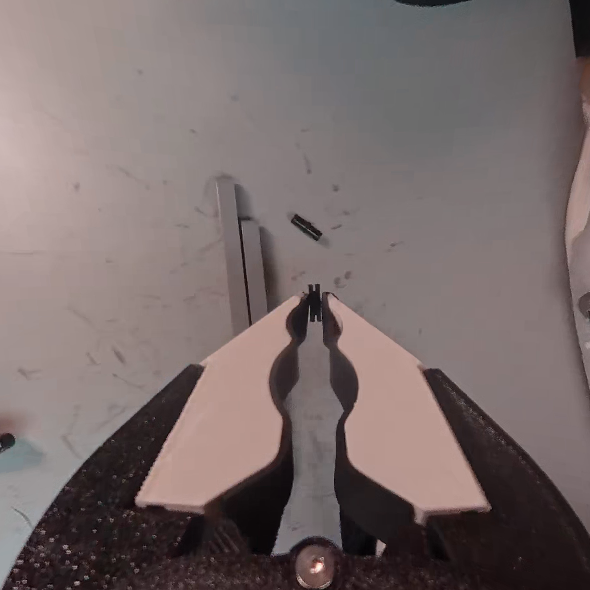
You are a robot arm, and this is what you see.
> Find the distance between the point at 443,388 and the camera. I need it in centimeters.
Approximately 8 cm.
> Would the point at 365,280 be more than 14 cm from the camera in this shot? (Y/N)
Y.
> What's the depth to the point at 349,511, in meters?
Approximately 0.07 m.
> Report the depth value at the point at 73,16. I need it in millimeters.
Approximately 186 mm.
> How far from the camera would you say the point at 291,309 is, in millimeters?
Approximately 121 mm.
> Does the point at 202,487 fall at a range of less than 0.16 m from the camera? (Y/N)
Y.
